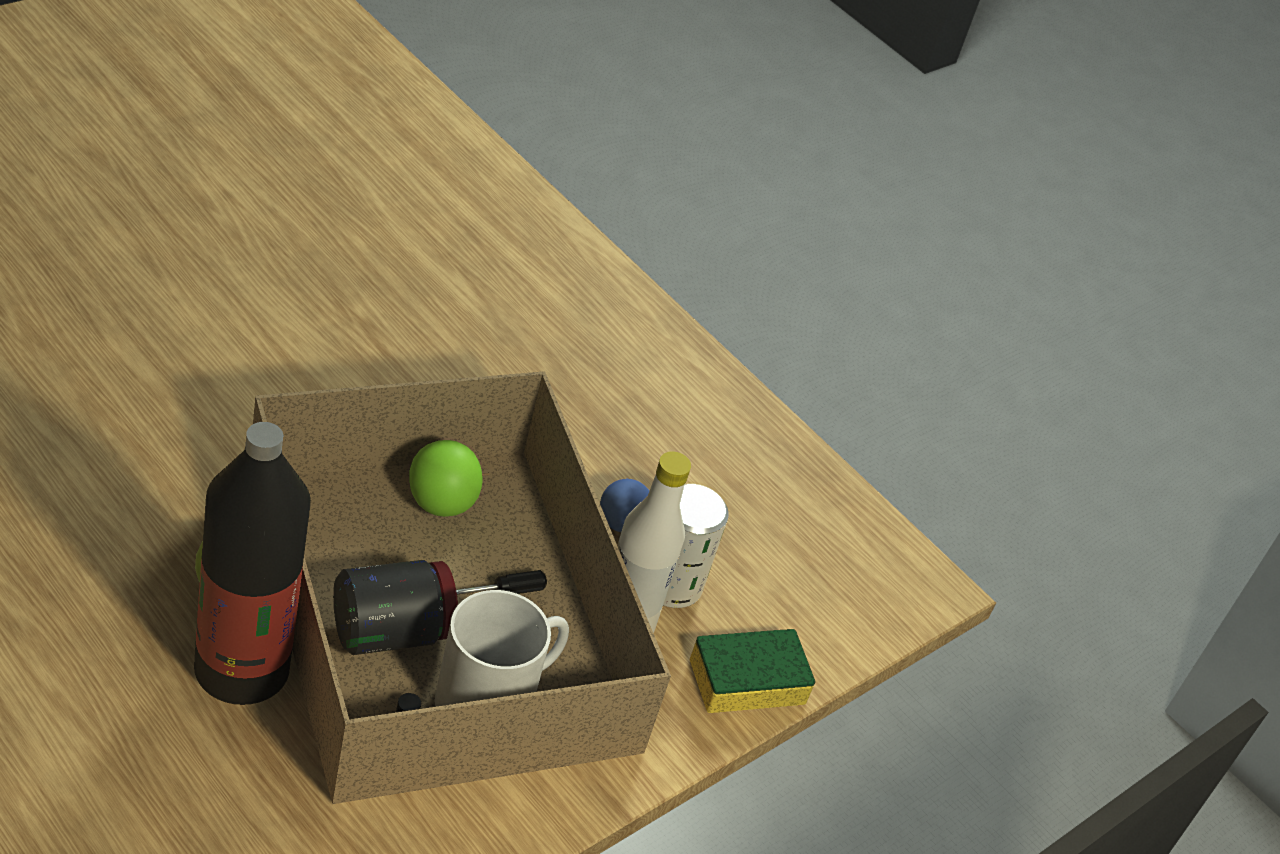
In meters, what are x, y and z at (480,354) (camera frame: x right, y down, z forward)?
(-0.180, -0.082, 2.182)

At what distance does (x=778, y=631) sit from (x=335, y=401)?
1.633 ft

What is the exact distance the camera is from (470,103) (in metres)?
3.857

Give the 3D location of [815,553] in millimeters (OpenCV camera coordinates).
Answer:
(187, 135, 2067)

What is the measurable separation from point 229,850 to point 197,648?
19.5 centimetres

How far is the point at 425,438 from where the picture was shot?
201.5 cm

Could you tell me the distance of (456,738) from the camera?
171.4 cm

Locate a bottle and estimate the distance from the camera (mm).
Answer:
(251, 572), 1653 mm

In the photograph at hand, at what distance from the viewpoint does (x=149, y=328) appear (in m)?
2.104

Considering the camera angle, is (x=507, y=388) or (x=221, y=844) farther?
(x=507, y=388)

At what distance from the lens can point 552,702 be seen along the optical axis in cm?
172.2

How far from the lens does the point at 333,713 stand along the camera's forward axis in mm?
1686

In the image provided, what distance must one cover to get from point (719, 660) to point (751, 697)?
4.7 cm

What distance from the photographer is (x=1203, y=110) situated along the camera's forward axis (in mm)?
4412

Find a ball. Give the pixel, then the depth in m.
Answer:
(621, 501), 1.993 m

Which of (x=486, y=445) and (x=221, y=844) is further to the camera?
(x=486, y=445)

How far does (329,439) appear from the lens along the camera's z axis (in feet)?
6.460

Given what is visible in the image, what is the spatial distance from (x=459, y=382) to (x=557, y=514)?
0.170 m

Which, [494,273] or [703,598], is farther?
[494,273]
